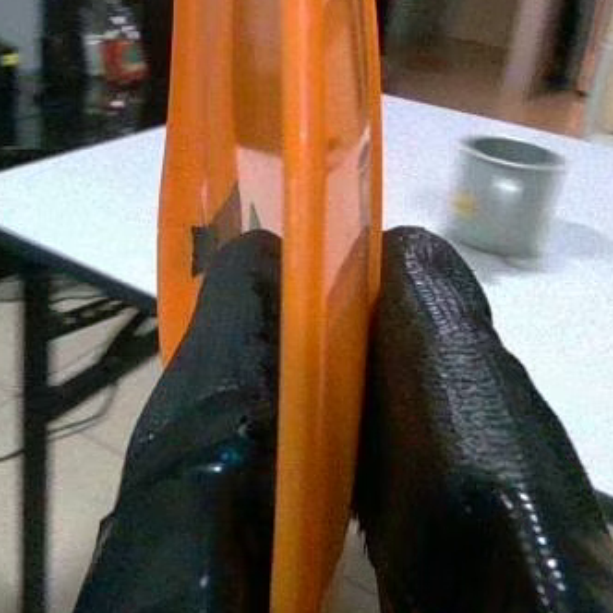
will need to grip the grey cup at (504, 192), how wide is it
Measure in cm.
7.9 centimetres.
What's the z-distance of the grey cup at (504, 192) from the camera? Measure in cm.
54.9 centimetres.
